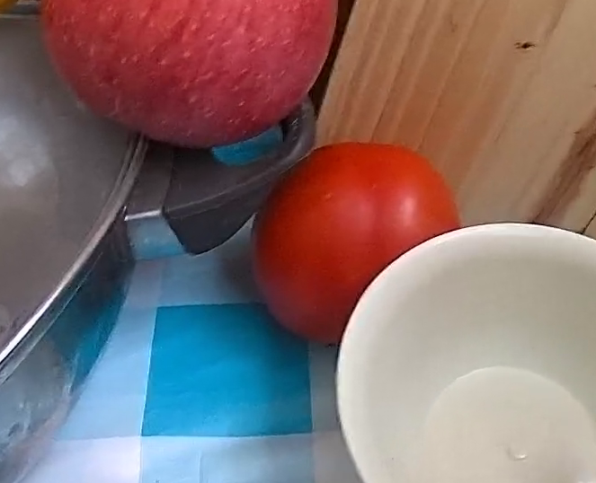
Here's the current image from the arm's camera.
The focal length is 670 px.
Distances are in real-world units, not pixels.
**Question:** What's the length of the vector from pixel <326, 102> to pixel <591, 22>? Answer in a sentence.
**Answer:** Measured point to point, pixel <326, 102> and pixel <591, 22> are 9.4 cm apart.

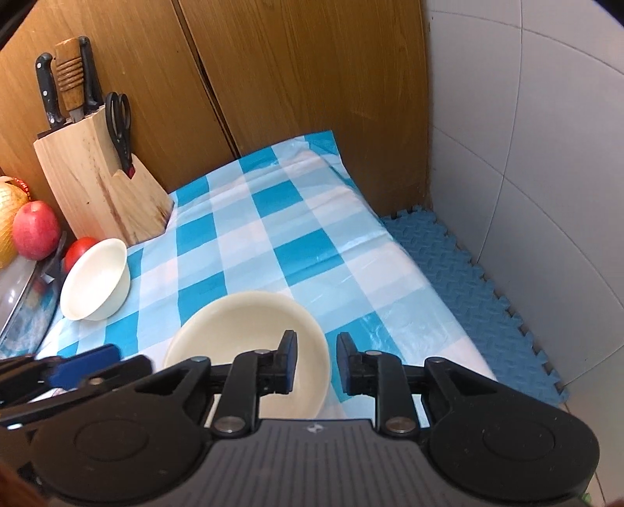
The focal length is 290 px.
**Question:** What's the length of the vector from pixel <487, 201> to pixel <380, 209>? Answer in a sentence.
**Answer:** Measured point to point, pixel <487, 201> and pixel <380, 209> are 24.7 cm apart.

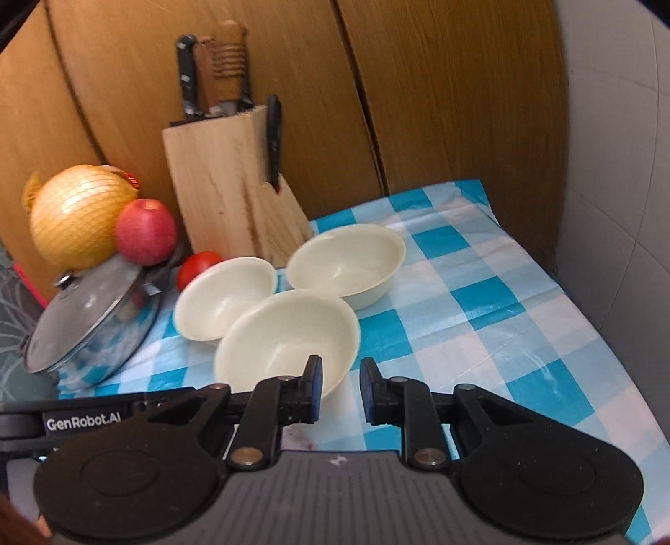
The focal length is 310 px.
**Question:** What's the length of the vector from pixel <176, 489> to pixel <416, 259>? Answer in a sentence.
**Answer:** Measured point to point, pixel <176, 489> and pixel <416, 259> are 32.9 cm apart.

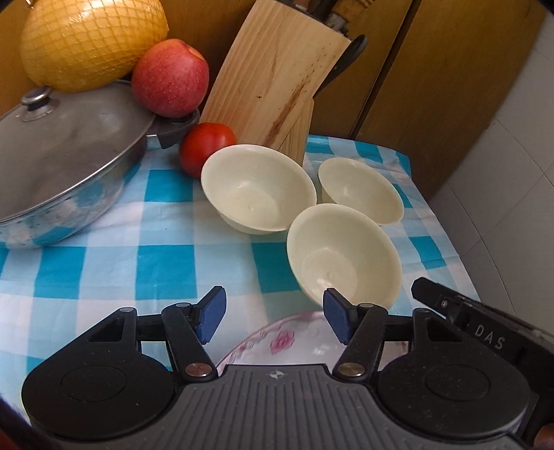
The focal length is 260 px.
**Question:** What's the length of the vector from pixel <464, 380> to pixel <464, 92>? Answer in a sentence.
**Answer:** Measured point to point, pixel <464, 380> and pixel <464, 92> are 57.8 cm apart.

